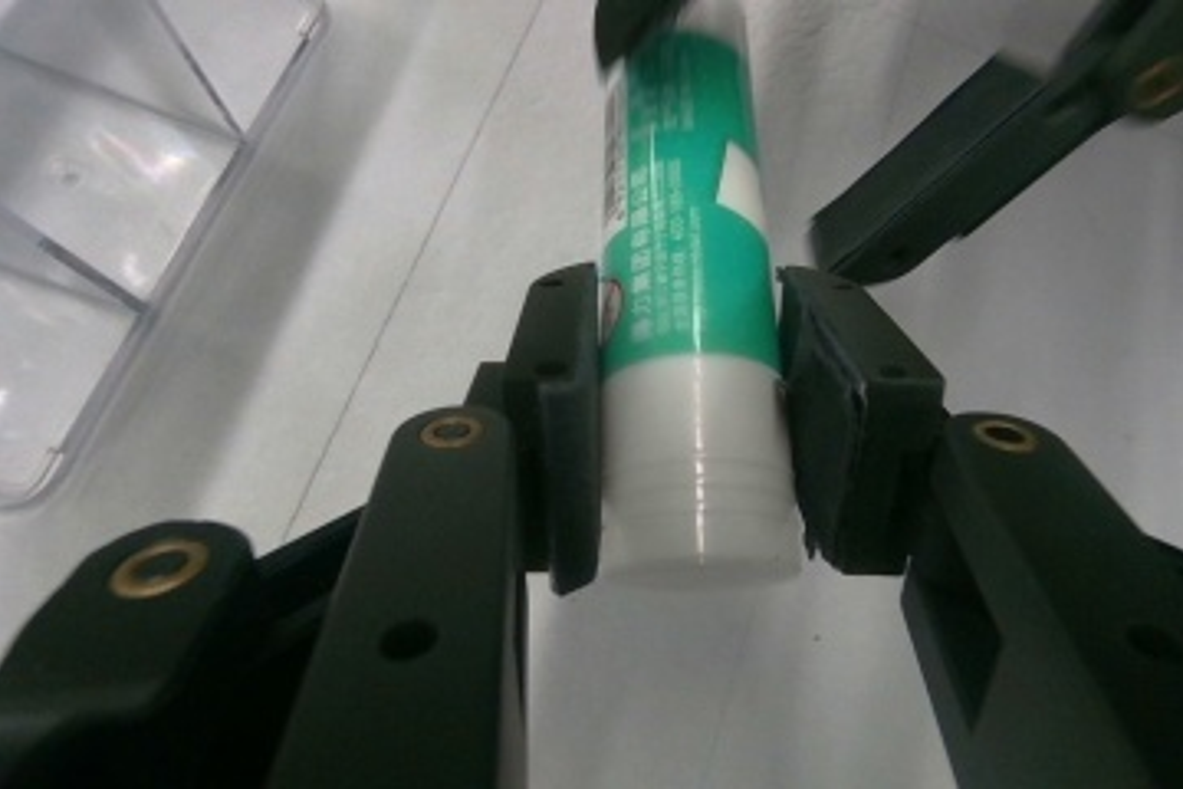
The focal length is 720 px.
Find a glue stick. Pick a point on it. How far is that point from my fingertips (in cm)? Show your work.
Where the fingertips would meet: pixel (672, 364), depth ≈ 10.8 cm
Glue stick: pixel (695, 445), depth ≈ 7.7 cm
Forward = object depth − fingertip depth = 7.7 − 10.8 = -3.1 cm
Right of the fingertips ≈ 0.1 cm
Down from the fingertips ≈ 1.0 cm
Straight-line distance = √(forward² + right² + down²) = √((-3.1)² + 0.1² + 1.0²) = 3.3 cm
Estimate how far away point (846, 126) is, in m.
0.181
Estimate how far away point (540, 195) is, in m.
0.163
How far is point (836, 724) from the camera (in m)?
0.144
